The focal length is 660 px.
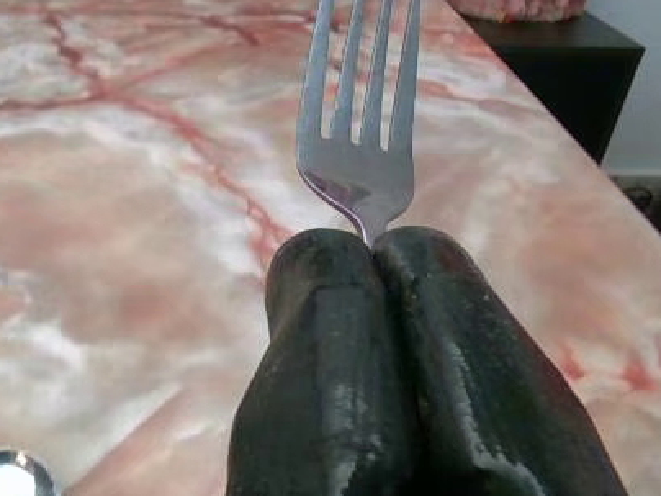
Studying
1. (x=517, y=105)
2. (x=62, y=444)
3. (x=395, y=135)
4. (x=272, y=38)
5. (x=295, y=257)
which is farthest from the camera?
(x=272, y=38)

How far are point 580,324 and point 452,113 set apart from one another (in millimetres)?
200

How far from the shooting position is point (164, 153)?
0.37 meters

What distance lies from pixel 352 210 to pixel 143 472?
12.6cm

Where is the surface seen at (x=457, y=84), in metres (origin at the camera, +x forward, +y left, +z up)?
(0.477, -0.088, 0.115)

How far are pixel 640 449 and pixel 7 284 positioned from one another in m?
0.24

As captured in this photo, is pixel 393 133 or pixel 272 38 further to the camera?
pixel 272 38

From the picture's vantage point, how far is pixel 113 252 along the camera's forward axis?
28.9cm

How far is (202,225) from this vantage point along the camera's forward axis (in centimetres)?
31.2

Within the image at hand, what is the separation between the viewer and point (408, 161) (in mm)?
126

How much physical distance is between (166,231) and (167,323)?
0.213 ft

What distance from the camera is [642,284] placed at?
299 mm

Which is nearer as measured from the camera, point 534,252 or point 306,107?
point 306,107

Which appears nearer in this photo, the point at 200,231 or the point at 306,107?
the point at 306,107

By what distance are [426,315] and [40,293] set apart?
23.0 centimetres

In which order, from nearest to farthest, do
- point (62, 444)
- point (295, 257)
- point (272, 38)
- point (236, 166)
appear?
point (295, 257) < point (62, 444) < point (236, 166) < point (272, 38)

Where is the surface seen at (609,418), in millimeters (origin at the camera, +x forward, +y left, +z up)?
(234, -94, -58)

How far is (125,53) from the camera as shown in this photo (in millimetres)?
507

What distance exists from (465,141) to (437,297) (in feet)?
1.11

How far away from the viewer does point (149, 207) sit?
32.2 centimetres

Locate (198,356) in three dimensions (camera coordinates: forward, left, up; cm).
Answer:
(24.0, 4.9, -4.0)

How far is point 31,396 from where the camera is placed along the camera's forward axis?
218 mm

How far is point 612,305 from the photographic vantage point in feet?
0.94
